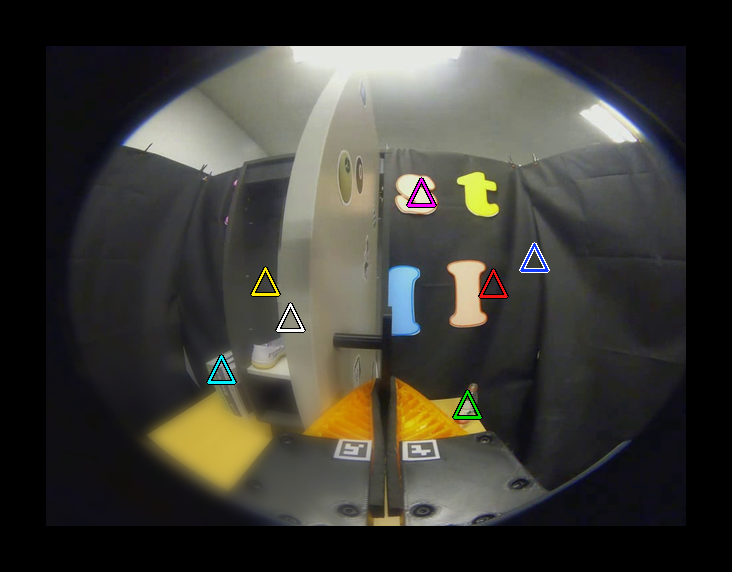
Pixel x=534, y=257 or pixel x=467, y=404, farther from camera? pixel x=534, y=257
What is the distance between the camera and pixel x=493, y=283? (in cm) 72.2
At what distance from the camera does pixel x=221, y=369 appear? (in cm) 53.5
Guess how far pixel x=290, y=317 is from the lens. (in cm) 10.0
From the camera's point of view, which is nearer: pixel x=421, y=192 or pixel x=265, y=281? pixel x=265, y=281
